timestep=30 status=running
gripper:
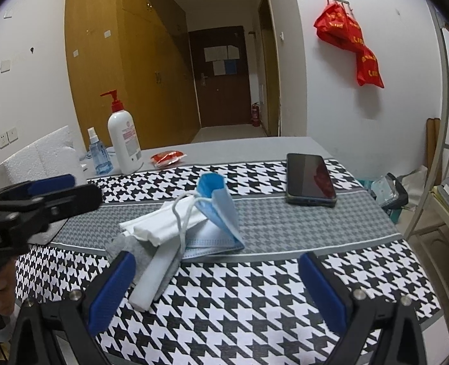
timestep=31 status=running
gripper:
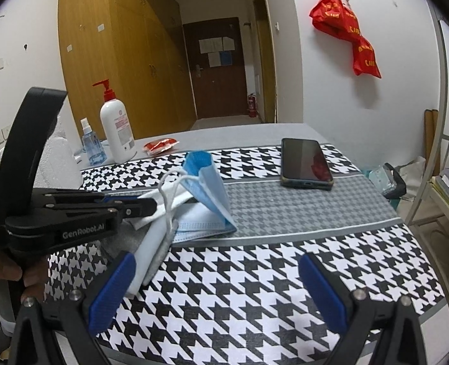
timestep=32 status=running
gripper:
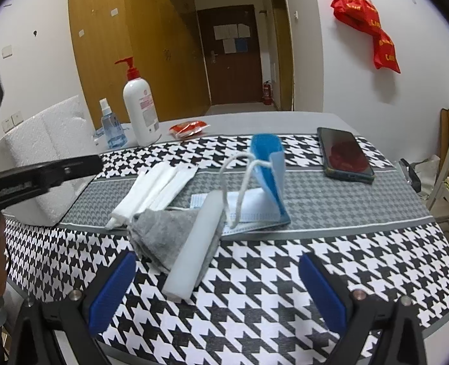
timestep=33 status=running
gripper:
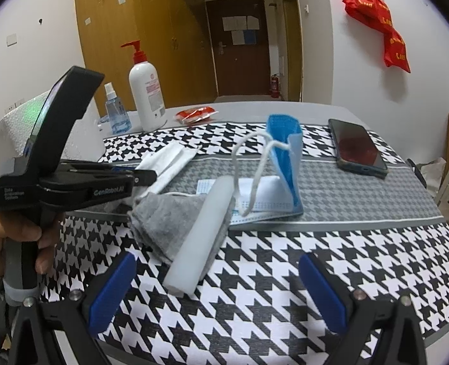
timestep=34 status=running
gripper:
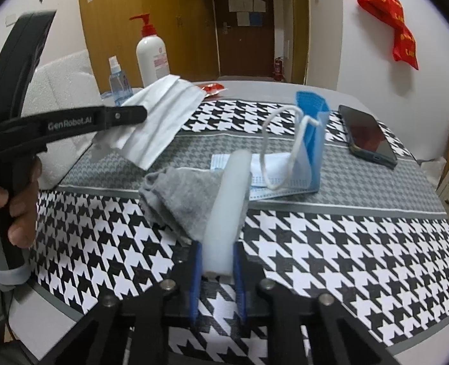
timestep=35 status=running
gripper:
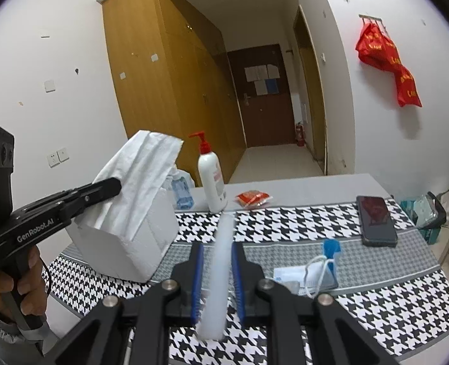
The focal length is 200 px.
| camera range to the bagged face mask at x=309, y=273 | 0.25 meters. |
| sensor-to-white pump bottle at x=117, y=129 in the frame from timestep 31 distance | 0.37 meters. |
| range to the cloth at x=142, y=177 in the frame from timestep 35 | 0.19 meters. |
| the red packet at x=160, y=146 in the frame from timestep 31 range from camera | 0.40 meters. |
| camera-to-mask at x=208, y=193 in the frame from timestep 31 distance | 0.16 meters. |
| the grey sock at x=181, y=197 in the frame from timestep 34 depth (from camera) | 0.13 meters. |
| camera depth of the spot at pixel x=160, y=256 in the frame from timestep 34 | 0.13 meters. |
